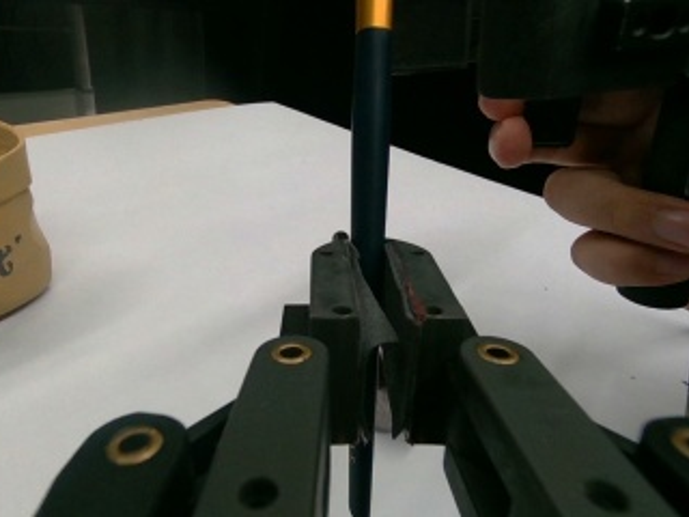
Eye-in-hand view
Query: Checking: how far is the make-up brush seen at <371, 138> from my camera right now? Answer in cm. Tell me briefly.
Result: The depth is 8.6 centimetres.
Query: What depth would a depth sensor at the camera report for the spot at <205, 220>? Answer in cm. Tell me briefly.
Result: 32.0 centimetres, roughly.
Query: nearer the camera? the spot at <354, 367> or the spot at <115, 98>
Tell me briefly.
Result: The spot at <354, 367>, by the look of it.
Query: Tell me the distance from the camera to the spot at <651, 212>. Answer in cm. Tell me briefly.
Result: Estimated at 16.2 centimetres.
